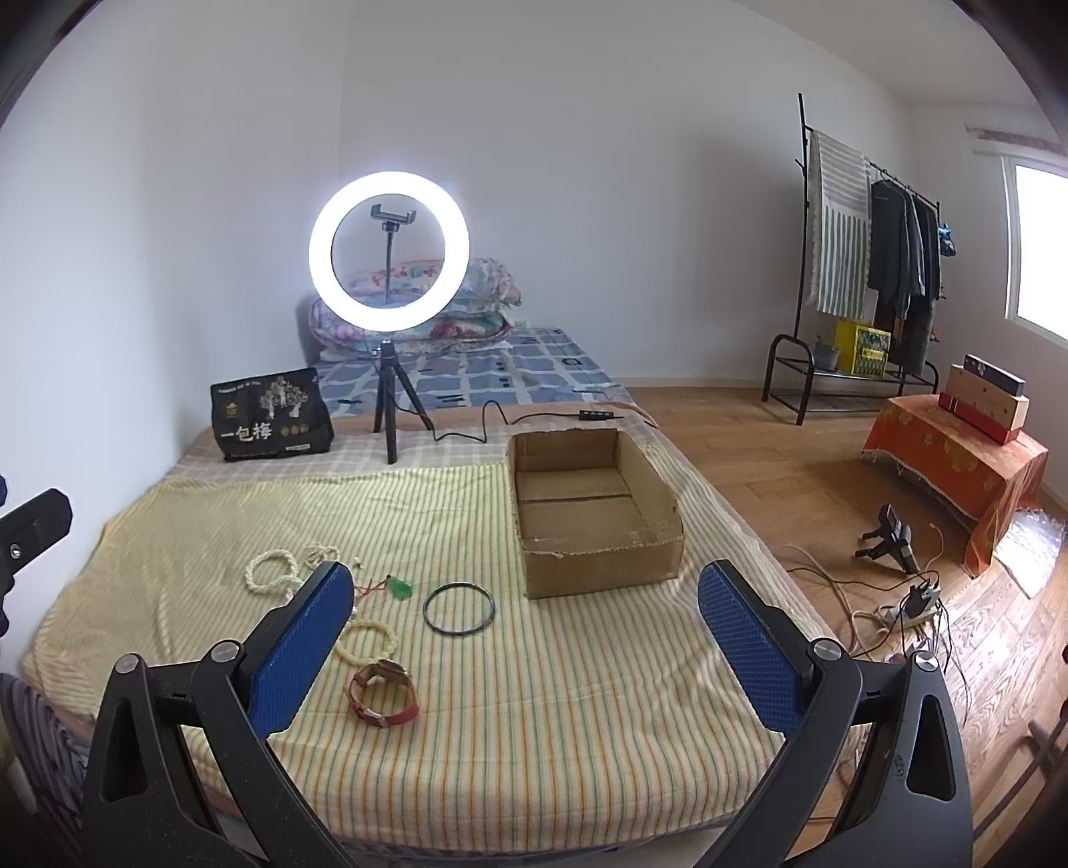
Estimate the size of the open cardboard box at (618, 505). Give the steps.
Physical size ≈ 18.9 cm
Edge pixels: (515, 518), (675, 498)
Size in pixels = sqrt((675 - 515)^2 + (518 - 498)^2) = 161 px
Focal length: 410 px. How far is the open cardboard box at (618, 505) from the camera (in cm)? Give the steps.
Distance from the camera = focal length * physical size / size in pixels = 410 * 18.9 / 161 = 48.1 cm
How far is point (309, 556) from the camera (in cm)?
41.6
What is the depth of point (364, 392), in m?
0.963
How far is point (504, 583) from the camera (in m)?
0.399
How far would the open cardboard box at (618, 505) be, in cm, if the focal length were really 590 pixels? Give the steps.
Distance from the camera = focal length * physical size / size in pixels = 590 * 18.9 / 161 = 69.3 cm
